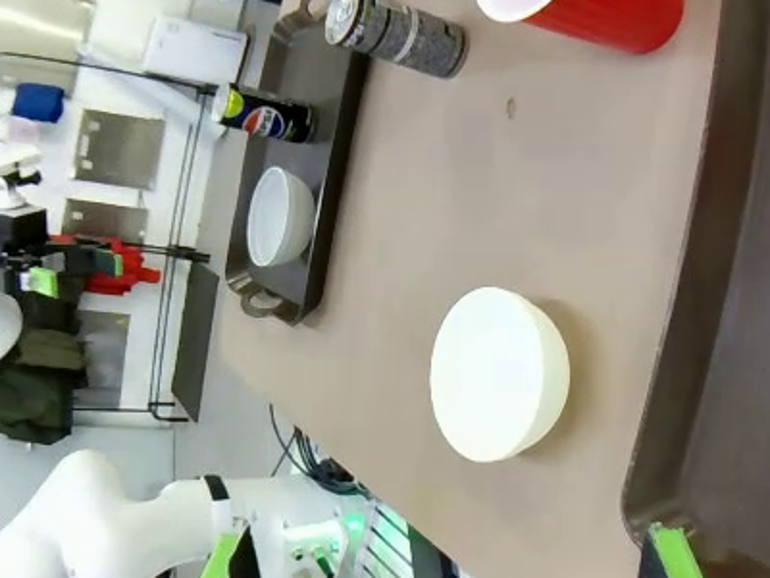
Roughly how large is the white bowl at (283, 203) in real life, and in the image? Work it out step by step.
Physical span ≈ 10.0 cm
Edges: (273, 264), (288, 173)
Span in pixels = sqrt((288 - 273)^2 + (264 - 173)^2) = 92 px
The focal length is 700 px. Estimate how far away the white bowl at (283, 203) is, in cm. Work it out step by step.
Distance from the camera = focal length * physical span / span in pixels = 700 * 10.0 / 92 = 76.1 cm
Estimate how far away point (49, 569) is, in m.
0.768
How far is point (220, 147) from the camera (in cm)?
388.1
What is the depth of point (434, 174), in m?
0.592
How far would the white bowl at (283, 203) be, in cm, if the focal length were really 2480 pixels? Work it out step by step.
Distance from the camera = focal length * physical span / span in pixels = 2480 * 10.0 / 92 = 269.6 cm
